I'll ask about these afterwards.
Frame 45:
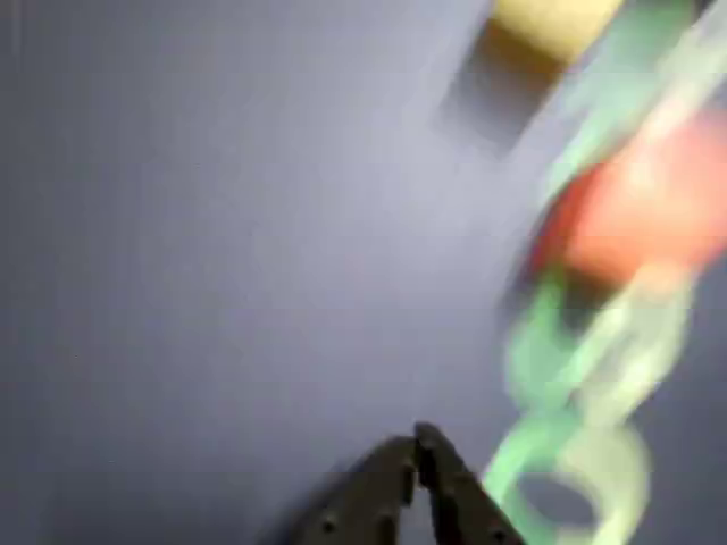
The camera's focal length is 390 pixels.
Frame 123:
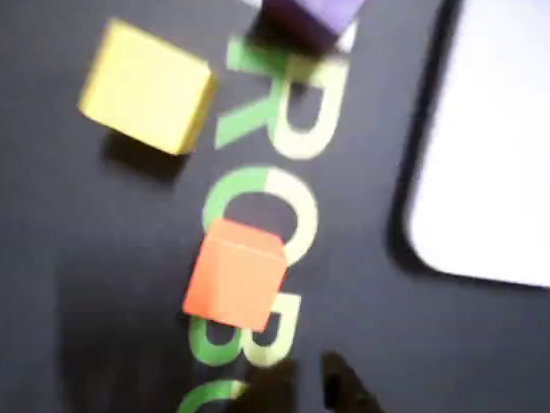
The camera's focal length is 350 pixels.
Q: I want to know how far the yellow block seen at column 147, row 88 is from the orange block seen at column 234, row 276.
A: 5.5 centimetres
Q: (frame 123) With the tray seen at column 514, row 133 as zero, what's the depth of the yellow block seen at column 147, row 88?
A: -2.8 centimetres
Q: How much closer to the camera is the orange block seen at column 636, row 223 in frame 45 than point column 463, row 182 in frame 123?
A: 2.3 centimetres
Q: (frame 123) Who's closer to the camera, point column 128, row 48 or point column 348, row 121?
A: point column 128, row 48
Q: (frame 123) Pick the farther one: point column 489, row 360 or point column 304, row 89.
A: point column 489, row 360
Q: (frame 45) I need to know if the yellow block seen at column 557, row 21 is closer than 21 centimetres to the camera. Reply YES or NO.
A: YES
